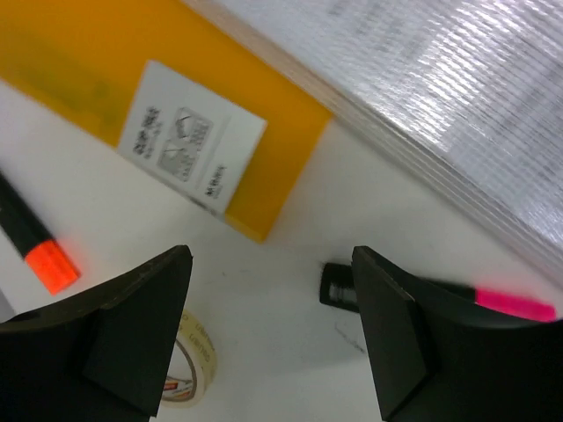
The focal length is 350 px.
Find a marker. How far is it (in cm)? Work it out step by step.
Pixel: (32, 239)
Opposite edges: (13, 245), (41, 224)
Size in pixels = √((41 − 13)² + (245 − 224)²) = 35 px
Actual size ≈ 2.3 cm
Depth = focal length × actual size ÷ size in pixels = 350 × 2.3 ÷ 35 = 23.0 cm
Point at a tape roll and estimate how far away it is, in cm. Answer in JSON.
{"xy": [192, 368], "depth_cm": 21.5}
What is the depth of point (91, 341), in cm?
7.5
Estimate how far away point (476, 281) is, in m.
0.163
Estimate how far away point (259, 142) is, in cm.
17.1
